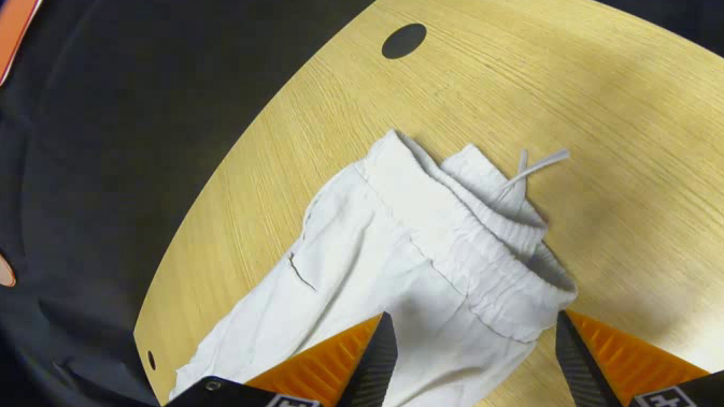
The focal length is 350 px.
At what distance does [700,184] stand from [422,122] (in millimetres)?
218

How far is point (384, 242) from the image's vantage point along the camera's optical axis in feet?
0.76

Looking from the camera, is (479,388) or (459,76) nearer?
(479,388)

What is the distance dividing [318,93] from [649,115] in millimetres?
352

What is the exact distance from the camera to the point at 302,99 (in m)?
0.42

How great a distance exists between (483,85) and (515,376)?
0.24 m

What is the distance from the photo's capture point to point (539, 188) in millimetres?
193

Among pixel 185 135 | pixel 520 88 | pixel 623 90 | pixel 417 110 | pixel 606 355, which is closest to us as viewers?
pixel 606 355

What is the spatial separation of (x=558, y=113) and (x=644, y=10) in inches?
16.67

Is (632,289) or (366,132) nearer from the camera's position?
(632,289)

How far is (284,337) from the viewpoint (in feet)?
0.90

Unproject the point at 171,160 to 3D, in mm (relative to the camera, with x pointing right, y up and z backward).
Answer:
(-302, 64, -471)

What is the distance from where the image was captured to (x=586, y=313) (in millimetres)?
151

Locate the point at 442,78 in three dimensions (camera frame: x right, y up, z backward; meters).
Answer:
(0.067, 0.126, -0.281)

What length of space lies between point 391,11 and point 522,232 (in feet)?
1.23

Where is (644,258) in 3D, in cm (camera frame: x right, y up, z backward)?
(14.9, -3.9, -13.8)

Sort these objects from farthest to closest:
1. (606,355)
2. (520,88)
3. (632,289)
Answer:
1. (520,88)
2. (632,289)
3. (606,355)

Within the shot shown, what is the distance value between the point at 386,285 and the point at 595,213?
0.14 metres

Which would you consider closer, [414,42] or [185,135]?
[414,42]

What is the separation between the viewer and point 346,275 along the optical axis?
24.8 cm

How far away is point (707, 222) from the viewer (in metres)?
0.12

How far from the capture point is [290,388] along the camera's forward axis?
0.320 ft

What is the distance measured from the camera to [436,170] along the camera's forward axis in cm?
21.4
